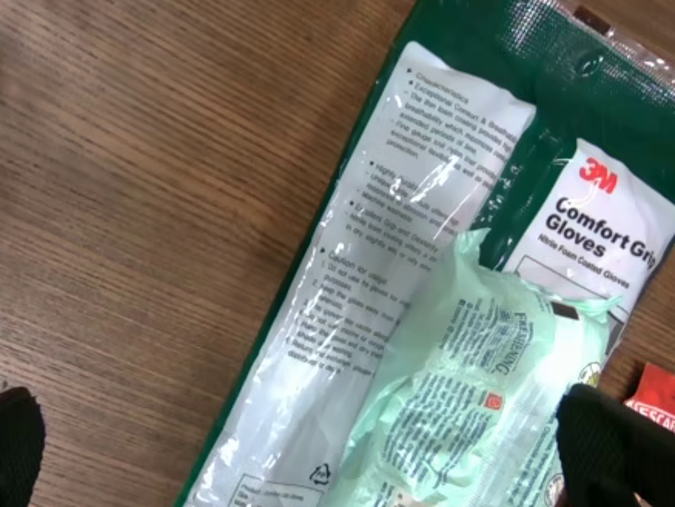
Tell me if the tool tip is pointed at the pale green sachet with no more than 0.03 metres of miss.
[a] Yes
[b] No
b
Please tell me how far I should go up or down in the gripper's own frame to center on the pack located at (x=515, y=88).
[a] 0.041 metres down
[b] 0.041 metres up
b
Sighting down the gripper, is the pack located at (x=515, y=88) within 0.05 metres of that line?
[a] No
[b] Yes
a
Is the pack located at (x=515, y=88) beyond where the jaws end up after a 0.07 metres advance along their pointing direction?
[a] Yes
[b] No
a
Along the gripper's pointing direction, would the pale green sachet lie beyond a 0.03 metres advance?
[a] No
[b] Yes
b
